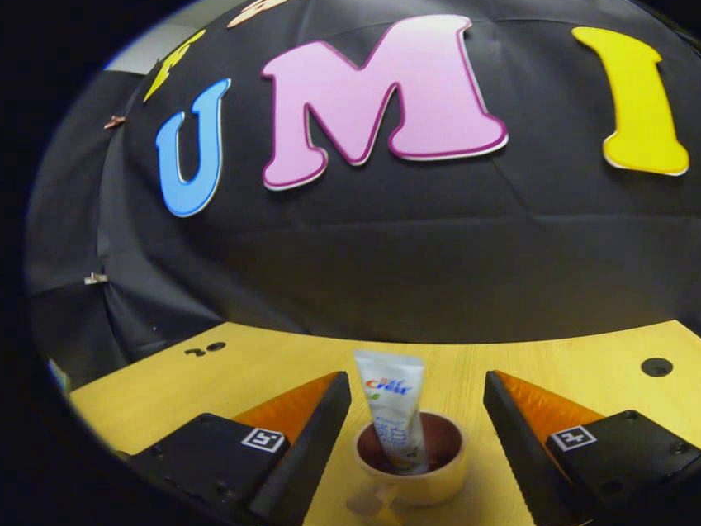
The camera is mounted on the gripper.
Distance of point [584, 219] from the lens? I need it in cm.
23.9 cm

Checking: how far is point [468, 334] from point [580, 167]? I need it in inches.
13.2 in

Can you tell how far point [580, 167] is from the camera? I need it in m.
0.218 m

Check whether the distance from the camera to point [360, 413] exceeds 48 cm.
nope

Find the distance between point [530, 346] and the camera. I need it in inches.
13.0 in

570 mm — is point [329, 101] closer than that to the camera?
yep

